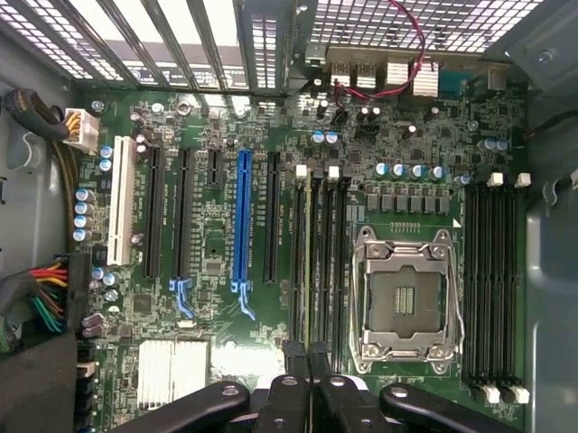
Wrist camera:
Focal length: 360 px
Query: Guess how far the cpu socket at (x=403, y=303) is from the lens.
(A) 497 millimetres (B) 128 millimetres (C) 252 millimetres
Result: (C)
Query: Distance of the spot at (x=135, y=193) from the lens?
(A) 119 millimetres (B) 249 millimetres
Result: (B)
Query: What is the depth value of the spot at (x=238, y=227)?
(A) 246 millimetres (B) 507 millimetres
Result: (A)
Query: How far does the spot at (x=360, y=227) lie from the point of view of this shot?
(A) 463 millimetres (B) 141 millimetres (C) 256 millimetres
Result: (C)
Query: How far from the camera would you say the spot at (x=413, y=251) is?
(A) 252 millimetres (B) 147 millimetres (C) 86 millimetres (D) 430 millimetres
Result: (A)
